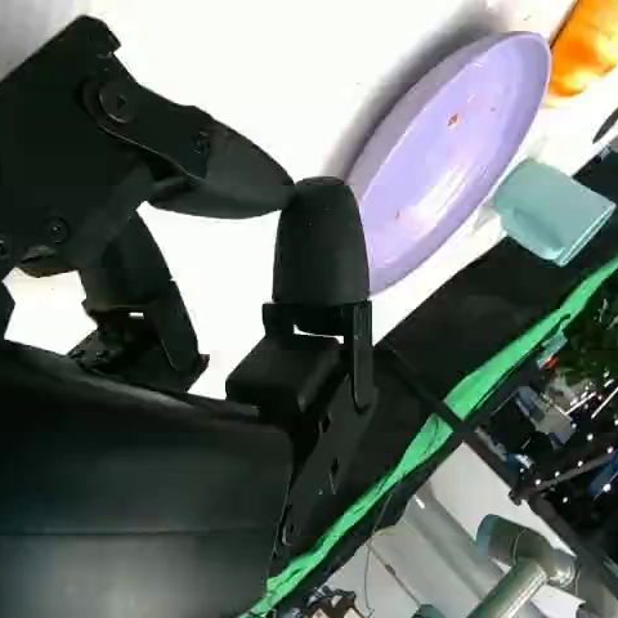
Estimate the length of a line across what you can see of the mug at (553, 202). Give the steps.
Actual size ≈ 8.0 cm
Opposite edges: (526, 248), (569, 176)
Apparent size = sqrt((569 - 526)^2 + (248 - 176)^2) = 84 px
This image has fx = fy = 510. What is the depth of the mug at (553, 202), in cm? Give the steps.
Depth = focal length * actual size / apparent size = 510 * 8.0 / 84 = 48.6 cm
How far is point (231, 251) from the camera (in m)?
0.264
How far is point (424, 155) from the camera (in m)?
0.335
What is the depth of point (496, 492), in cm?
160.2
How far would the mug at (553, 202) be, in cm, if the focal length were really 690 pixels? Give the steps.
Depth = focal length * actual size / apparent size = 690 * 8.0 / 84 = 65.7 cm
